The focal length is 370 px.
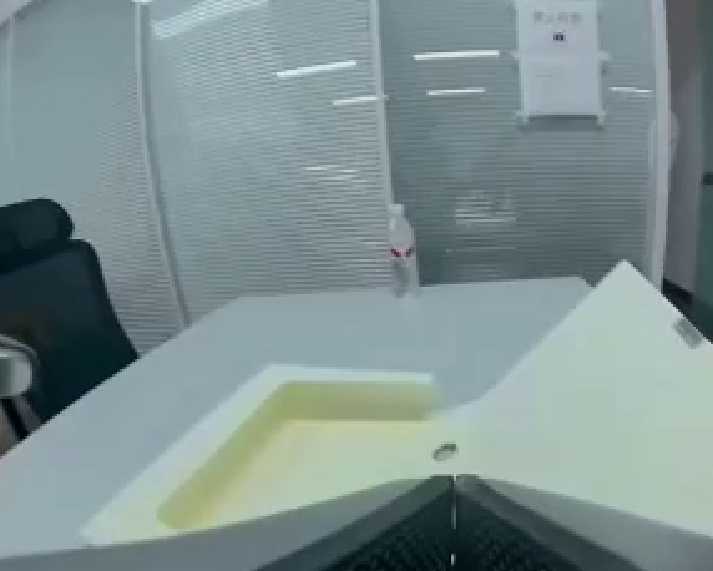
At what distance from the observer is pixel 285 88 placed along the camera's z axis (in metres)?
1.458

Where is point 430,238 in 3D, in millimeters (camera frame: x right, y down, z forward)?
(287, -192, 1480)

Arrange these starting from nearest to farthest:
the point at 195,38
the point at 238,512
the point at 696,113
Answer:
the point at 238,512 → the point at 195,38 → the point at 696,113

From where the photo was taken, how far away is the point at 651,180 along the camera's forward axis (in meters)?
1.170

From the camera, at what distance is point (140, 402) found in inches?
23.79

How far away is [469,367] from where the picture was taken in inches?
21.83

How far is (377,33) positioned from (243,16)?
586 mm

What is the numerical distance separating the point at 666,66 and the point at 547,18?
517 millimetres

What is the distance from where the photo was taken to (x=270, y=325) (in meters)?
0.884

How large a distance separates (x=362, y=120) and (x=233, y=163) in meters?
0.583

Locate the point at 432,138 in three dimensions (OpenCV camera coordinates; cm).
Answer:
(27.1, -56.6, 137.3)

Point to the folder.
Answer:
(654, 397)

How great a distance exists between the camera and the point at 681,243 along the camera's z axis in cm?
205.7

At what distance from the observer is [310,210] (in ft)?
5.149

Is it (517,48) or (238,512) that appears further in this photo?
(517,48)

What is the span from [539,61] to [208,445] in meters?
1.525

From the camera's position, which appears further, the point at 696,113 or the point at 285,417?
the point at 696,113

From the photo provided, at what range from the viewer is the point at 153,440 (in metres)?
0.499
